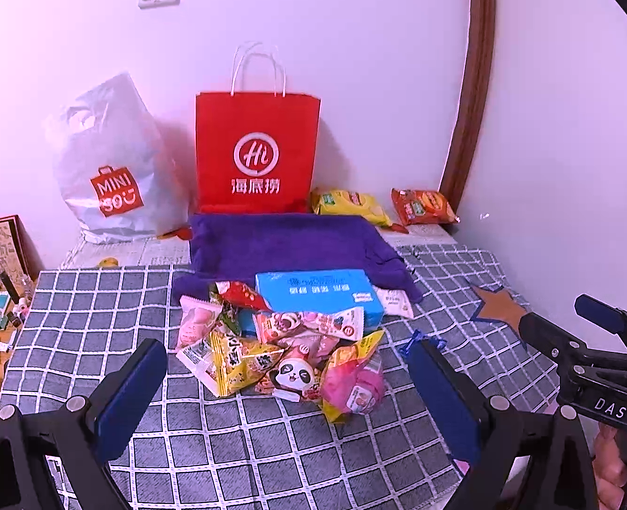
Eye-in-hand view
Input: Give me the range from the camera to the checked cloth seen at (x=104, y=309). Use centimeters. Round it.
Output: 34 cm.
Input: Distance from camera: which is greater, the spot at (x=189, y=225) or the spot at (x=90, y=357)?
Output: The spot at (x=189, y=225).
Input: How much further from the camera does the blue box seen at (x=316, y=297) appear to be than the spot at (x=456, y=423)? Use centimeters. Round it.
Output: 29 cm.
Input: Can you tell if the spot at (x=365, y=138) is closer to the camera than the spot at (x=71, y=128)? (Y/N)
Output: N.
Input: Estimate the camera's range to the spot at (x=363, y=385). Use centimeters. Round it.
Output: 24 cm.
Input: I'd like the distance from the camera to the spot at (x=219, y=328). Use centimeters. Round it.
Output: 32 cm.
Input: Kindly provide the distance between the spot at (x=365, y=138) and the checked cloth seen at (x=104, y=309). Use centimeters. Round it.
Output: 66 cm.
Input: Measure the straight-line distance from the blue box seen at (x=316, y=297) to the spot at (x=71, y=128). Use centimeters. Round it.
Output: 48 cm.
